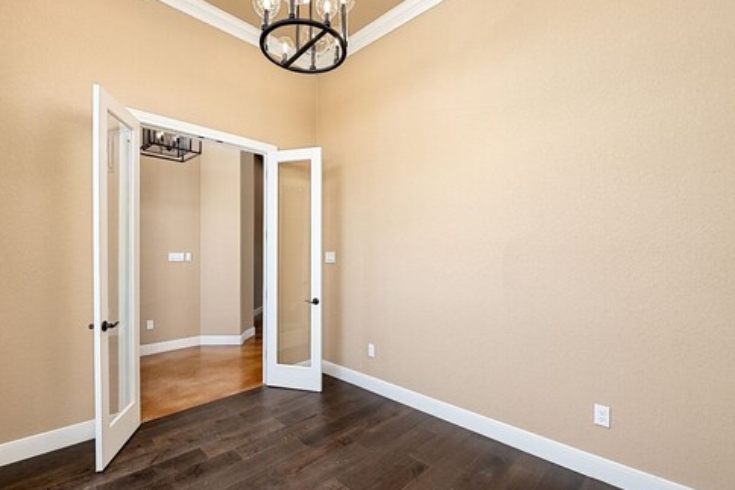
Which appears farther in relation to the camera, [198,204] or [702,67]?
[198,204]

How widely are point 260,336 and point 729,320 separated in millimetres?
5257

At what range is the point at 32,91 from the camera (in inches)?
89.1

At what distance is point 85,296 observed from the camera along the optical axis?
2447 millimetres

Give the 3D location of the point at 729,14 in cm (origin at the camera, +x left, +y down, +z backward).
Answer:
(-176, -112, -177)

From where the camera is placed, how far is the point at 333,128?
381cm

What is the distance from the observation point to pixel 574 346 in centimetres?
219

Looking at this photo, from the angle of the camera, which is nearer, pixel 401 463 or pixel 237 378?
pixel 401 463

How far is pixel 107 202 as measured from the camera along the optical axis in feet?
7.24

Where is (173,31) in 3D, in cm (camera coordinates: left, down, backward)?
(165, -181, -294)

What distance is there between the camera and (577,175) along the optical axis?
2.21 m

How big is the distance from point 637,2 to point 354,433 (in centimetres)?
327

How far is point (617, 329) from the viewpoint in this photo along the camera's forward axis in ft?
6.72

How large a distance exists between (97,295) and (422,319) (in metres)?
2.35

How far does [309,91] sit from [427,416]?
140 inches

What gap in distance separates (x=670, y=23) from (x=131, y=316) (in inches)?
153

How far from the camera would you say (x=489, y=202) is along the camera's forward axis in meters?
2.59

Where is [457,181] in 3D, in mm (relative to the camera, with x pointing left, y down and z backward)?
(-707, -499, -2771)

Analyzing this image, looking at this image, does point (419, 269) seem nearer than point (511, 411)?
No

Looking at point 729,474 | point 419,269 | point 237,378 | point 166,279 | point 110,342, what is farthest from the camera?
point 166,279

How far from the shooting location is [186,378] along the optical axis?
3.62m

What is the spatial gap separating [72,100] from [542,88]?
10.7ft

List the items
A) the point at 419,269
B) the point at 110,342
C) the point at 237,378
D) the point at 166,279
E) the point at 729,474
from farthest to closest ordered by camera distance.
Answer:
the point at 166,279
the point at 237,378
the point at 419,269
the point at 110,342
the point at 729,474
